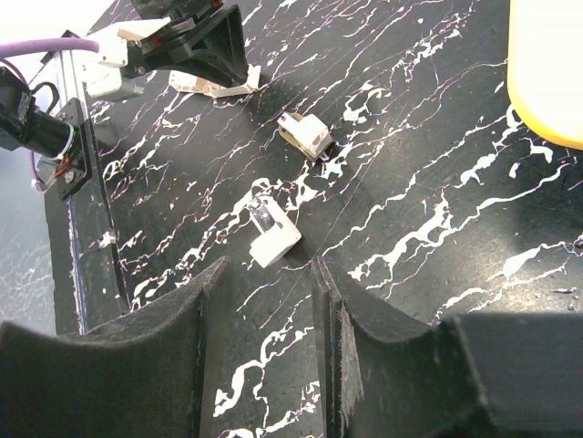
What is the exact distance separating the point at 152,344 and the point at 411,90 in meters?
0.302

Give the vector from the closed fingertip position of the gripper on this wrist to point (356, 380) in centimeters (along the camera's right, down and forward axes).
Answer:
(2.2, 1.8, -7.2)

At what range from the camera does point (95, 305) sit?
0.434 metres

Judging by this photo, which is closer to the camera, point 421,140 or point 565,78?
point 565,78

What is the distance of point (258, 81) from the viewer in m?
0.391

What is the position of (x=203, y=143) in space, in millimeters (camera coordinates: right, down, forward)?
(-103, -91, 417)

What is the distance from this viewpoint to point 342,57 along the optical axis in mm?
350

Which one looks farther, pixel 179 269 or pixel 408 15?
pixel 179 269

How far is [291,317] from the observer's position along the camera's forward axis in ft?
0.978

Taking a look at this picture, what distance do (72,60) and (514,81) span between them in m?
0.794

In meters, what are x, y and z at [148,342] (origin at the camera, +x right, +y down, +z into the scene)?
(-0.025, 0.021, 0.061)

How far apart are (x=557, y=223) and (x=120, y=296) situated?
423mm

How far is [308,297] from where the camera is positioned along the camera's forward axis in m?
0.295

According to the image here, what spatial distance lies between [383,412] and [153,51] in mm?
327

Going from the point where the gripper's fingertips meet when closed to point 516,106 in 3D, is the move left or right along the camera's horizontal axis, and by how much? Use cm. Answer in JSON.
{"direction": "right", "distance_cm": 8.6}

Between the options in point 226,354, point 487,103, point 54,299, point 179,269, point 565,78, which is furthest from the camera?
point 54,299

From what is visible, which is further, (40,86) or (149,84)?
(40,86)

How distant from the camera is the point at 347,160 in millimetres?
314

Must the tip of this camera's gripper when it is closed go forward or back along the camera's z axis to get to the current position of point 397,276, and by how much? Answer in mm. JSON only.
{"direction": "forward", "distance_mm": 115}

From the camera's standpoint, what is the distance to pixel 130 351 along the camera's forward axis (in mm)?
54

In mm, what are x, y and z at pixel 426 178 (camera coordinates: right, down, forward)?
(103, -34, 275)

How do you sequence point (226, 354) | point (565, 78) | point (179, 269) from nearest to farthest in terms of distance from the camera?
1. point (565, 78)
2. point (226, 354)
3. point (179, 269)

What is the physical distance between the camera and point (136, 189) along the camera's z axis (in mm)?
457

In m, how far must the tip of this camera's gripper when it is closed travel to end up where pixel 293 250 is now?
0.166

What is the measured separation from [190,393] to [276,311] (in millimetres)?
219

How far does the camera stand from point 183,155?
1.408ft

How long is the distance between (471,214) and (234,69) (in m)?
0.271
